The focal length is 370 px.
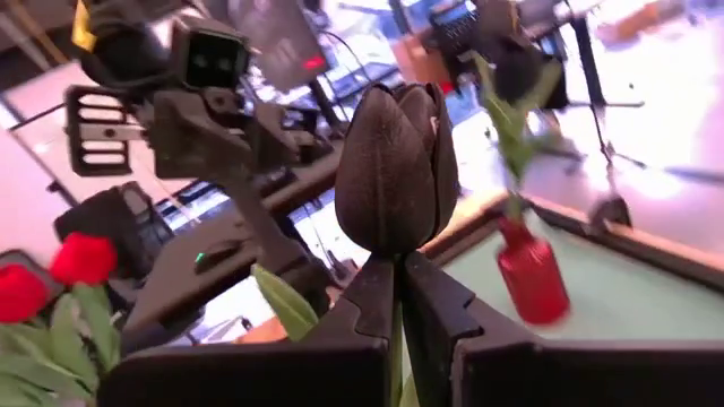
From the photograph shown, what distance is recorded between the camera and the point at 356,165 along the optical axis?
95mm

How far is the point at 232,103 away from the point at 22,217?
3.62m

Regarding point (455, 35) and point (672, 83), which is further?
point (672, 83)

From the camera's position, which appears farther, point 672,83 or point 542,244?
point 672,83

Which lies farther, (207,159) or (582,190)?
(582,190)

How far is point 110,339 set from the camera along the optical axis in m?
0.34

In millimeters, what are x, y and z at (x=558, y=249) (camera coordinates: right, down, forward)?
(258, 62, 499)

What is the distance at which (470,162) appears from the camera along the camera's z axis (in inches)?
117.57

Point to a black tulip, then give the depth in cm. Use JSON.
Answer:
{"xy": [395, 170], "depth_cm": 9.0}

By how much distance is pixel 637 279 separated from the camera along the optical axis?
1.317ft

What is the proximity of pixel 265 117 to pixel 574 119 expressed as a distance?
3.25 m

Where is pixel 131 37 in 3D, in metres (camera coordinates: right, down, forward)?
(-0.187, -0.131, 0.286)

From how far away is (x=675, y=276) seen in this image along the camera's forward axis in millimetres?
381

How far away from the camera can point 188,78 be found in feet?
0.90

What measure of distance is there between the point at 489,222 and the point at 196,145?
494 mm

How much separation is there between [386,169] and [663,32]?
4948 mm

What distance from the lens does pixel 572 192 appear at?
2.10 metres

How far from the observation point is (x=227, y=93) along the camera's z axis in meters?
0.29
